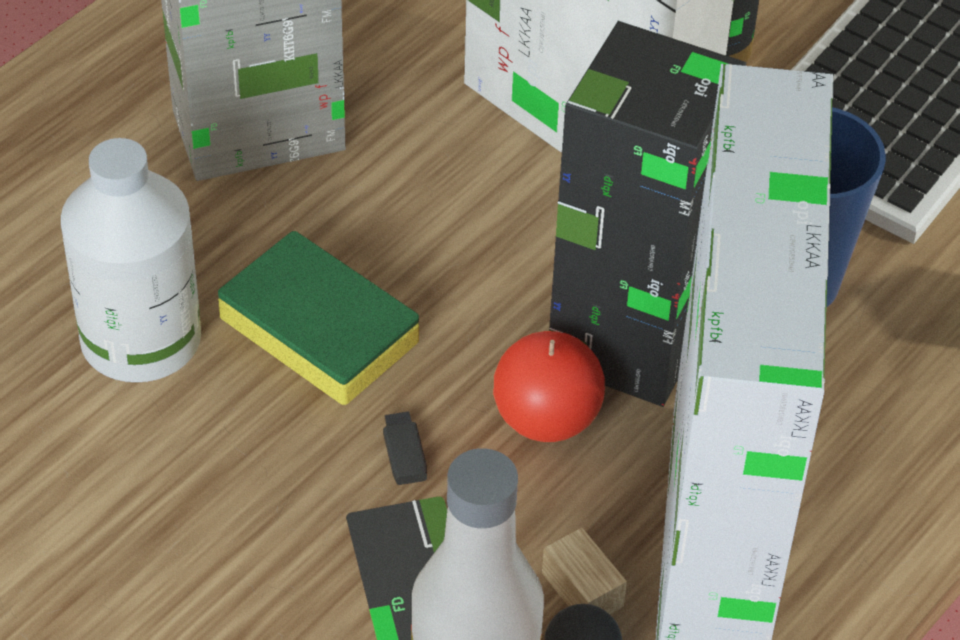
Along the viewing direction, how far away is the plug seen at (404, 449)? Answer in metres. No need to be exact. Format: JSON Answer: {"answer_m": 1.3}
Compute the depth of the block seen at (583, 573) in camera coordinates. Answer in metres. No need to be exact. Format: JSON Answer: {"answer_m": 1.2}
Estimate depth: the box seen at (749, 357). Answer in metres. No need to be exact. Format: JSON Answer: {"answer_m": 1.0}
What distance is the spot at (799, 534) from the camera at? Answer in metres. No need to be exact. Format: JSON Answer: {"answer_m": 1.3}
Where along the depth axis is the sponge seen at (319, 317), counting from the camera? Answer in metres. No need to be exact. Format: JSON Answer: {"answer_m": 1.3}
